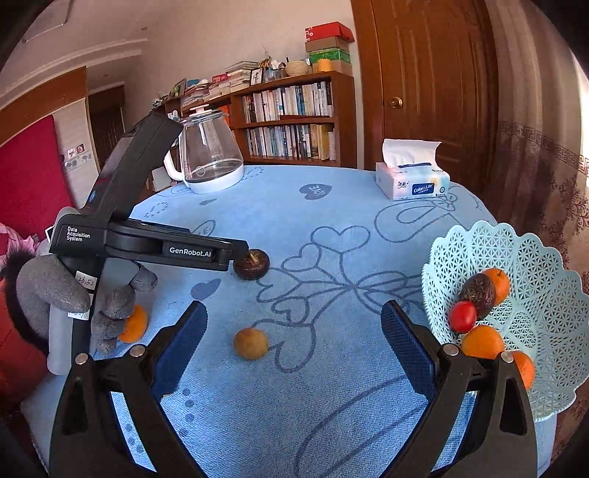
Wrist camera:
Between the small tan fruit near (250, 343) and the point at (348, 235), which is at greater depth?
Of the small tan fruit near (250, 343) and the point at (348, 235), the more distant from the viewpoint is the point at (348, 235).
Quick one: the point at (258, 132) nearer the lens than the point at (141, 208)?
nope
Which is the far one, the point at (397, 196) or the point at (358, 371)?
Out of the point at (397, 196) and the point at (358, 371), the one further from the camera is the point at (397, 196).
